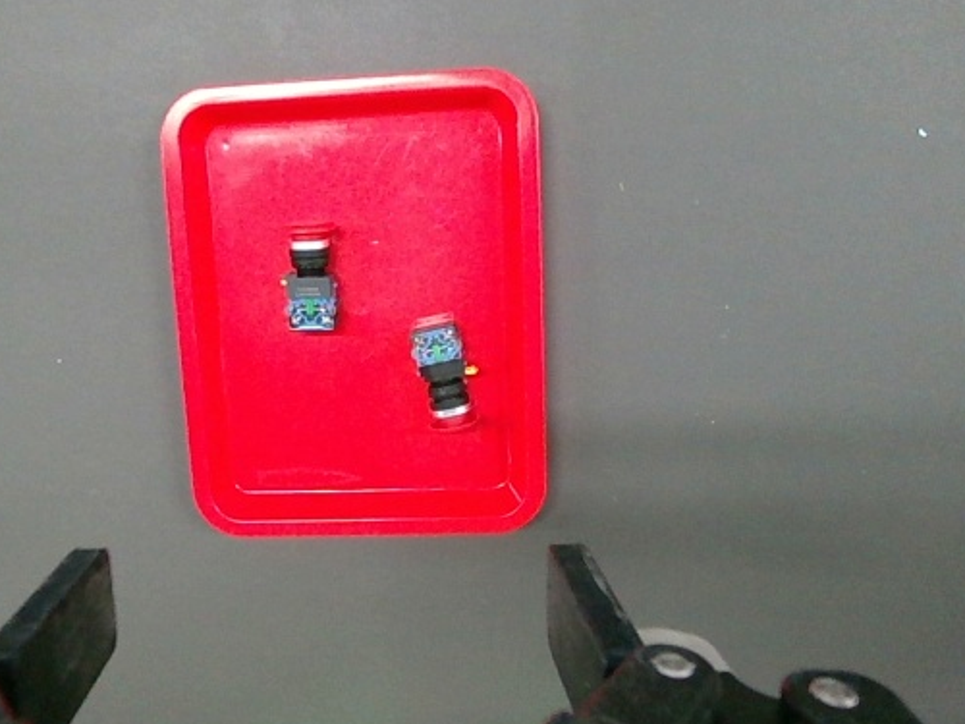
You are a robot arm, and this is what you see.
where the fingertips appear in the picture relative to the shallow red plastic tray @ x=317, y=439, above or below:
below
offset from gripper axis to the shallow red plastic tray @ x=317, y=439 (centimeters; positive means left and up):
3.9, -7.1
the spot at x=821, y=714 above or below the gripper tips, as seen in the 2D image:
below
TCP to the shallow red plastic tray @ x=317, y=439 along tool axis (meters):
0.408
